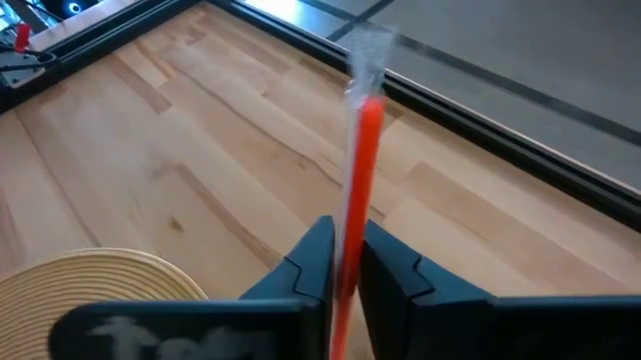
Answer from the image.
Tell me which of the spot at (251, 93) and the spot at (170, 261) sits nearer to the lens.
Between the spot at (251, 93) and the spot at (170, 261), the lens is nearest to the spot at (170, 261).

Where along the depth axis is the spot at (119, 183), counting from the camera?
From the viewpoint of this photo, the spot at (119, 183) is 374 millimetres away.

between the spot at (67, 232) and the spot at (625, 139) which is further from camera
Given the spot at (67, 232) and the spot at (625, 139), the farther one from the lens is the spot at (625, 139).

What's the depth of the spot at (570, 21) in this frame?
The camera sees the spot at (570, 21) at a depth of 1743 millimetres.

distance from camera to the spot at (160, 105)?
The spot at (160, 105) lies at roughly 443 millimetres from the camera.

